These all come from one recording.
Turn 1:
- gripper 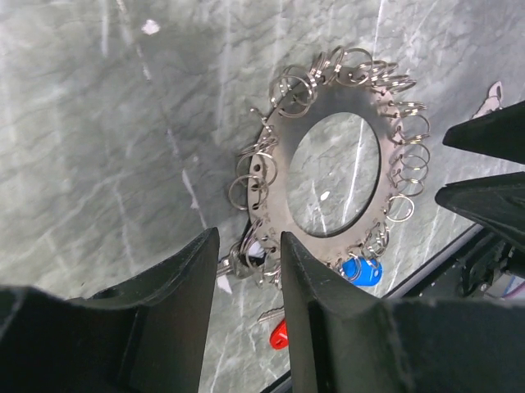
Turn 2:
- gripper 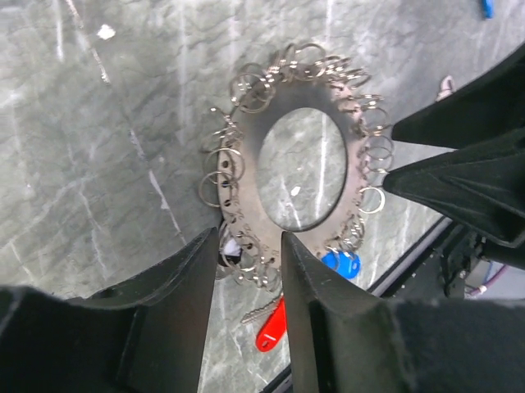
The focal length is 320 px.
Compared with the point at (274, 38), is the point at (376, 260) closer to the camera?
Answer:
no
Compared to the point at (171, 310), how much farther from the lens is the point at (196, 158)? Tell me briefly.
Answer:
Looks like 115 millimeters.
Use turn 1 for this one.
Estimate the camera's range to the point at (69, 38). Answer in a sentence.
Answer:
It's roughly 122 millimeters from the lens.
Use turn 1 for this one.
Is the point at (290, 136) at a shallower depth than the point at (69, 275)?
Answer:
no
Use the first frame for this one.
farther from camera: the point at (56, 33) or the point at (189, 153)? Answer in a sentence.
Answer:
It's the point at (189, 153).
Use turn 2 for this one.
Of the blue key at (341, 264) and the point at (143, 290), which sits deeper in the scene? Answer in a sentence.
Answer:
The blue key at (341, 264) is further.
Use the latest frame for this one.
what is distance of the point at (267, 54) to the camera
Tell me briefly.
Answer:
Maybe 190 millimeters.
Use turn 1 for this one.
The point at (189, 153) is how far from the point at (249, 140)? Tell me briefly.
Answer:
approx 34 millimeters
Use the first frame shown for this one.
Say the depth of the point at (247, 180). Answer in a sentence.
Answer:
I'd estimate 184 millimeters.
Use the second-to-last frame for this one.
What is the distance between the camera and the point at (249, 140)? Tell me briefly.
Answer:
Around 177 millimeters.
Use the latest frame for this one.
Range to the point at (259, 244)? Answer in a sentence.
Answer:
It's 212 millimeters away.
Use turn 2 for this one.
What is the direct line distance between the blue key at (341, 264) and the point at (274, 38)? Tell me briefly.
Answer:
~175 millimeters
